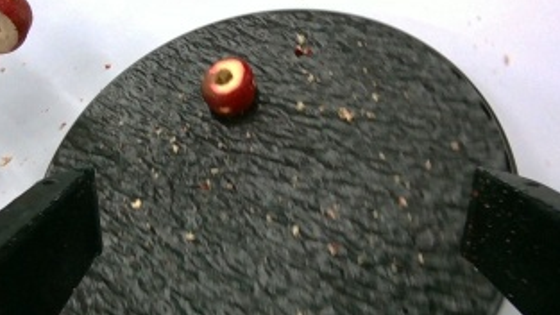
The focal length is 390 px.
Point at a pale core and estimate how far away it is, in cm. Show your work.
Position in the image: (228, 86)
Endpoints: (219, 59), (238, 115)
Span in the image = sqrt((238 - 219)^2 + (115 - 59)^2) = 59 px
Physical span ≈ 3.1 cm
Depth = focal length * physical span / span in the image = 390 * 3.1 / 59 = 20.5 cm
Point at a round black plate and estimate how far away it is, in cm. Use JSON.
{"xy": [313, 201], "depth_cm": 17.0}
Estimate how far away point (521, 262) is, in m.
0.076
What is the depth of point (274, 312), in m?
0.145
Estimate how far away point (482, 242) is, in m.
0.086
